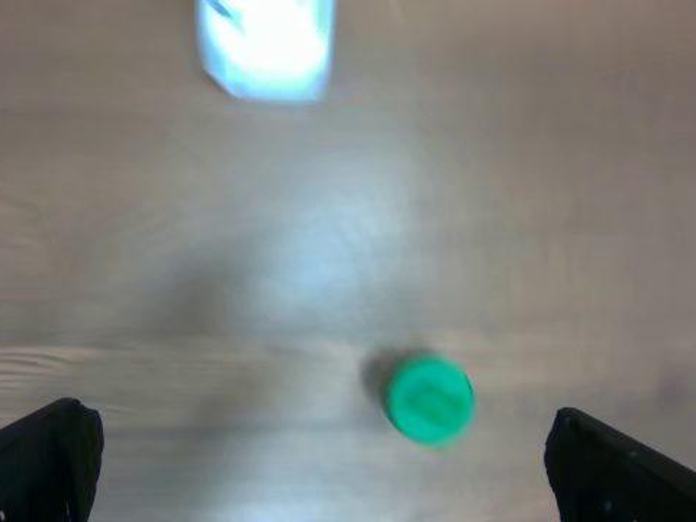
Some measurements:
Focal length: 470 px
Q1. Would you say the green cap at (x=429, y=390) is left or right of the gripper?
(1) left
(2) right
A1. (2)

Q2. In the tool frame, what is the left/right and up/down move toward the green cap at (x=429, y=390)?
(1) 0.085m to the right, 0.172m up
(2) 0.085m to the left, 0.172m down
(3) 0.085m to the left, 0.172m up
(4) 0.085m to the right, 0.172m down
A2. (4)

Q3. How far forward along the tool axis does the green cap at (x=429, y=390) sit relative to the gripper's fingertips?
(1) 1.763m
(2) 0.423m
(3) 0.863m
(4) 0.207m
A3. (4)

